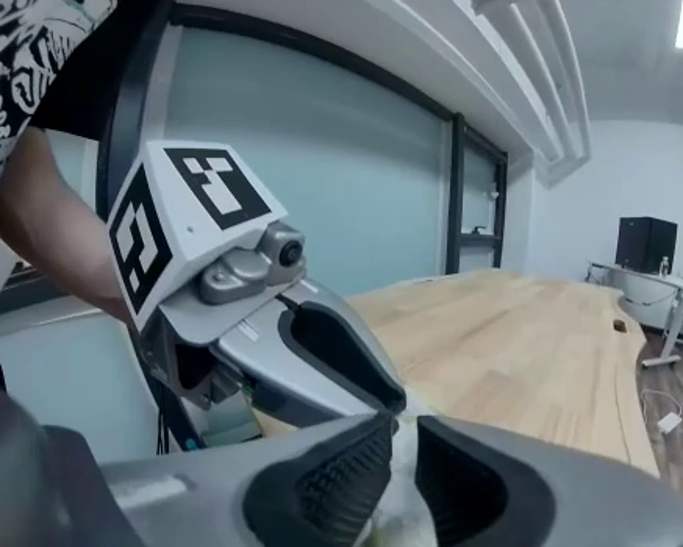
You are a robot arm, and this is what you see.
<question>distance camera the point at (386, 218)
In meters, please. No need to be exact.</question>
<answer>Around 1.29 m.</answer>
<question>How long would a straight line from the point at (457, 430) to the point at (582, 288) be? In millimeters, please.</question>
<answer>Around 1190 mm.</answer>
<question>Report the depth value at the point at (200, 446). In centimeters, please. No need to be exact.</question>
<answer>Around 81 cm.</answer>
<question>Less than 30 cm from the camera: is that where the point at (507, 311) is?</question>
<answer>Nope.</answer>
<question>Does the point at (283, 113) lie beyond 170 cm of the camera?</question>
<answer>Nope.</answer>
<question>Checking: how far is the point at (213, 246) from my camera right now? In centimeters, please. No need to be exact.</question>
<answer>Around 10 cm.</answer>
